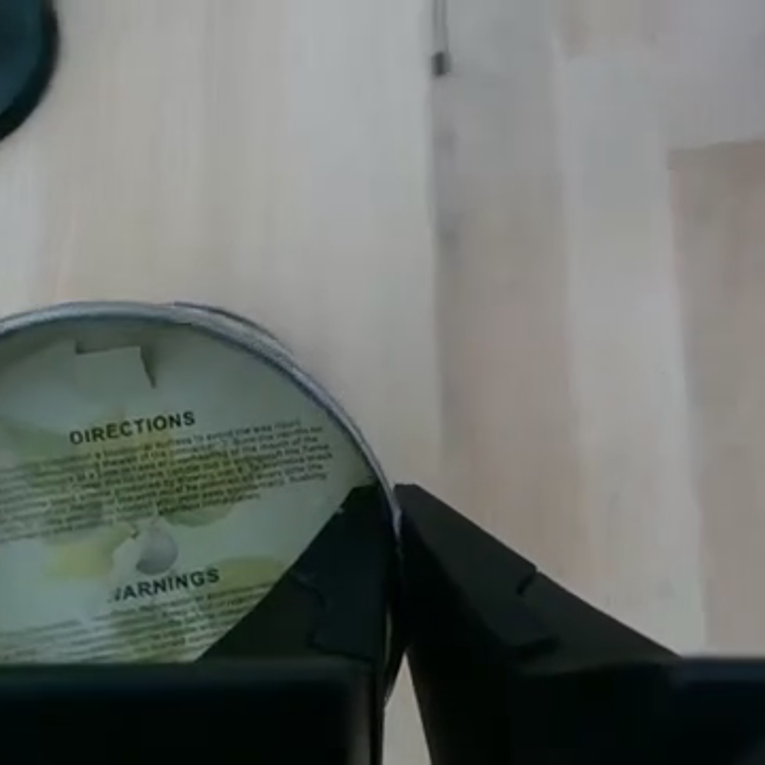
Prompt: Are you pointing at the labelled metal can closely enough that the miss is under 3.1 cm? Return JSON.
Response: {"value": false}

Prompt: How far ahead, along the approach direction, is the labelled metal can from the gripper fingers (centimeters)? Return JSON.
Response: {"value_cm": 0.9}

